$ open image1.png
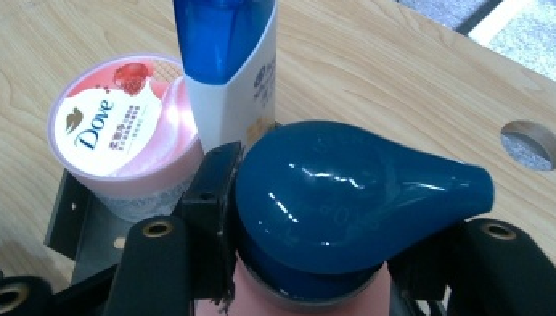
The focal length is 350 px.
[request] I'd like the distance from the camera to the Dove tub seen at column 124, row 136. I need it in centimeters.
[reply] 19.7
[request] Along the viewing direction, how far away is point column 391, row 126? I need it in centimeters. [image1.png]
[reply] 29.6
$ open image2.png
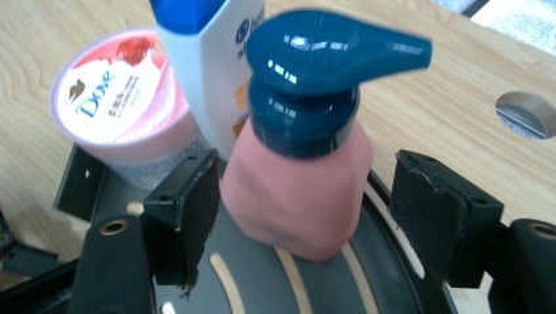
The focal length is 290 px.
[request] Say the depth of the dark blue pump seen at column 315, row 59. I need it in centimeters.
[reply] 8.8
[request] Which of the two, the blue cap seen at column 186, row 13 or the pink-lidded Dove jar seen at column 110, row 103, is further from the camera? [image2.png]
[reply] pink-lidded Dove jar
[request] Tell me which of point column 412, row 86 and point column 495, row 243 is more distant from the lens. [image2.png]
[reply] point column 412, row 86
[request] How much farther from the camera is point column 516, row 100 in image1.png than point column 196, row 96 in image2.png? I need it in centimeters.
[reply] 18.5
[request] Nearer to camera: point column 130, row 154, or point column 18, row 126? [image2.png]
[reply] point column 130, row 154
